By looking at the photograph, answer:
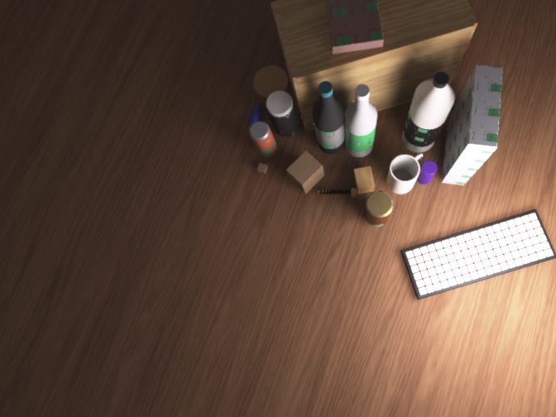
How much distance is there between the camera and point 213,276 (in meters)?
1.172

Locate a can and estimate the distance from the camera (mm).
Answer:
(377, 208), 1020 mm

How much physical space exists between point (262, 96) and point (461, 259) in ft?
2.324

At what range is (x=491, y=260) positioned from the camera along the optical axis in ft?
3.444

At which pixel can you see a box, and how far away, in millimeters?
(305, 172), 1110 millimeters

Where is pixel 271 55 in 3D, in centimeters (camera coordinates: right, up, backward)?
(-1.7, 45.5, -130.0)

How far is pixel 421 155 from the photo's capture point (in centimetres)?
107.1

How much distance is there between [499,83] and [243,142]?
0.672 metres

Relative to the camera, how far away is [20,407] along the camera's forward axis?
1.174 m

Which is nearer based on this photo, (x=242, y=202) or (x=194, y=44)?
(x=242, y=202)

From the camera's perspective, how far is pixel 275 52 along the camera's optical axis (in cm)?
130.1

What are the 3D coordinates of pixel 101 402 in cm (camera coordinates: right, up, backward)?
(-44.8, -49.4, -114.3)

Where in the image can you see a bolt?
[339,191]

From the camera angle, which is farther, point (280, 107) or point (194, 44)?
point (194, 44)

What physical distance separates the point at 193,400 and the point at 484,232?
84.3cm

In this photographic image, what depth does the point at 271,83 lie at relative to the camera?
127.5 cm

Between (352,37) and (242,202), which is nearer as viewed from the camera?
(352,37)

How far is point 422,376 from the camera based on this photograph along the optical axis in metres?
1.031

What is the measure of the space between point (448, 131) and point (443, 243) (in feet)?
0.994

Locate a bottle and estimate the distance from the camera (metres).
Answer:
[360,123], 0.991 metres

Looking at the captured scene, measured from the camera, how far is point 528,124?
1130 millimetres
